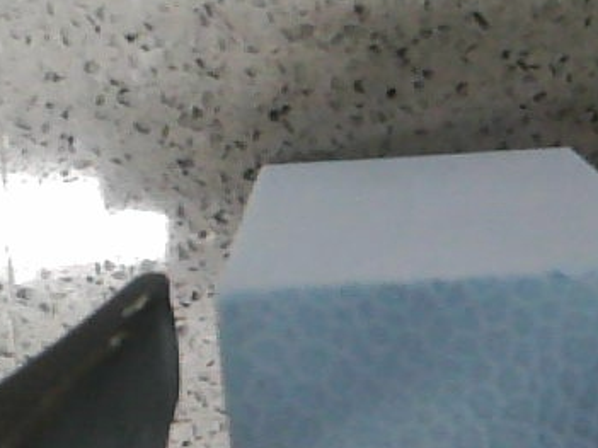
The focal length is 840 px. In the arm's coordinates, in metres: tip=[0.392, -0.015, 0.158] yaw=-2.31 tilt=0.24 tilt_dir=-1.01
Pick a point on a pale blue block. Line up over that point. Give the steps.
Pale blue block: at (460, 334)
Where the gripper would land: (440, 331)
Error right in the picture ≈ 0.001 m
Error up in the picture ≈ 0.005 m
Picture right, in the arm's axes = (cos(yaw), sin(yaw)) = (cos(-2.31), sin(-2.31)) = (-0.674, -0.739)
Picture up, in the arm's axes = (-sin(yaw), cos(yaw)) = (0.739, -0.674)
Move = error right × picture right + error up × picture up = 0.001 × (-0.674, -0.739) + 0.005 × (0.739, -0.674) = (0.003, -0.004) m
Goal = tip + move = (0.392, -0.015) + (0.003, -0.004) = (0.395, -0.019) m
Length of the move = √(0.003² + (-0.004)²) = 0.005 m
Lined up to begin with (within 0.02 m)? 0.005 < 0.02, so yes
